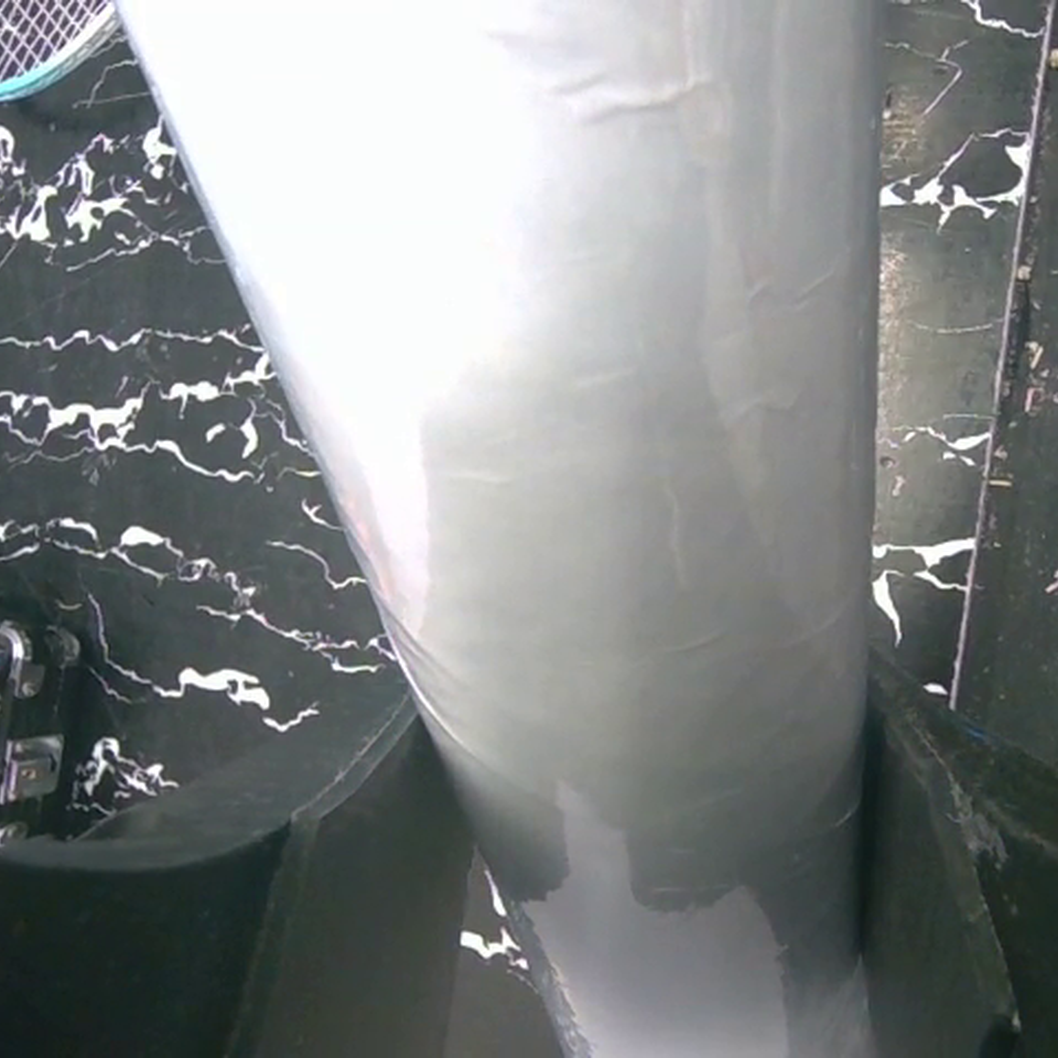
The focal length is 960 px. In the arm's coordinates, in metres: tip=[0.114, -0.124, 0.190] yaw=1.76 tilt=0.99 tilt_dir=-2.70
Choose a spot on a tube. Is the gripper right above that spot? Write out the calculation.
Tube: at (574, 441)
Where the gripper would land: (862, 623)
Gap right in the image ≈ 0.021 m, after correcting for the viewing angle (in raw pixels, the point is left of the landing spot)
Gap up in the image ≈ 0.020 m
Image right, in the arm's axes = (cos(yaw), sin(yaw)) = (cos(1.76), sin(1.76)) = (-0.188, 0.982)
Image up, in the arm's axes = (-sin(yaw), cos(yaw)) = (-0.982, -0.188)
Move = gap right · image right + gap up · image up = 0.021 · (-0.188, 0.982) + 0.020 · (-0.982, -0.188) = (-0.024, 0.017) m
New position = tip + move = (0.114, -0.124) + (-0.024, 0.017) = (0.090, -0.107) m
Length of the move = √((-0.024)² + 0.017²) = 0.029 m
Lined up (within 0.02 m)? 0.029 ≥ 0.02, so no
